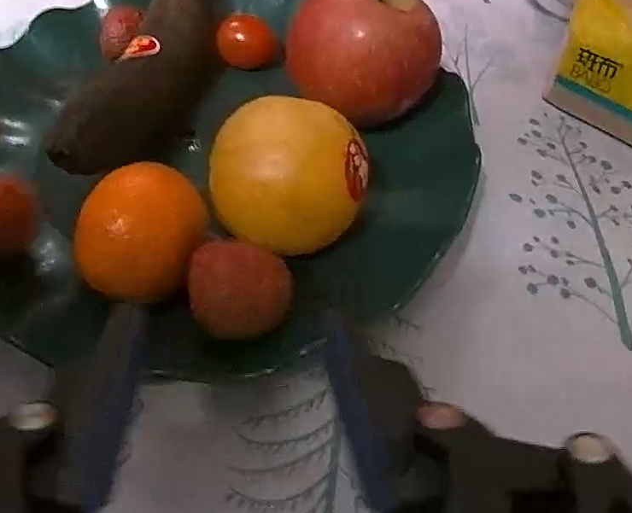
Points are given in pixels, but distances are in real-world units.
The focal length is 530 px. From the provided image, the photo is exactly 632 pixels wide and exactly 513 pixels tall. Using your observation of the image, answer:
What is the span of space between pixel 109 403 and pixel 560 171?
0.715ft

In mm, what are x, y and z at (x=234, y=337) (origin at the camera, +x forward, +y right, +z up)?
(152, -24, -24)

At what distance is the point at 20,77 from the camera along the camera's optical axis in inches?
8.86

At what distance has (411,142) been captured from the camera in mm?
214

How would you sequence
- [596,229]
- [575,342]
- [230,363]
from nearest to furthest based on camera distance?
[230,363]
[575,342]
[596,229]

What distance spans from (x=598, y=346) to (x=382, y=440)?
0.14 meters

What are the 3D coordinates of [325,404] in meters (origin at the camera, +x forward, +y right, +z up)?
(0.162, 0.004, -0.047)

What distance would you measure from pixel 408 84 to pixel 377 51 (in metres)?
0.02

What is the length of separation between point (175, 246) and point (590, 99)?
22.0 centimetres

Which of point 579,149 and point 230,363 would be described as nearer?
point 230,363

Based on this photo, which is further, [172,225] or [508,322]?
[508,322]

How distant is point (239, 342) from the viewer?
0.505 feet

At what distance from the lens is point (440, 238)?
172 millimetres

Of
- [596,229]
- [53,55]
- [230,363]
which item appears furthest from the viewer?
[53,55]

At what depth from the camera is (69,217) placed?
0.619 ft

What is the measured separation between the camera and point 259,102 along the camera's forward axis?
167mm

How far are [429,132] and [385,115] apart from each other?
0.02 m

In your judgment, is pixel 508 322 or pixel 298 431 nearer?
pixel 298 431

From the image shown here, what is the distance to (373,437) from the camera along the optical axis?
0.264 feet

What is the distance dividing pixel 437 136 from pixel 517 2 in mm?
199

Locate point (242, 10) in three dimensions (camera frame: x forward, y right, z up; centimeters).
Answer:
(26.5, -3.9, 13.6)

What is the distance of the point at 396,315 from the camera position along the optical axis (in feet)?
0.60

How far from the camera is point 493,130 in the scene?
241 millimetres
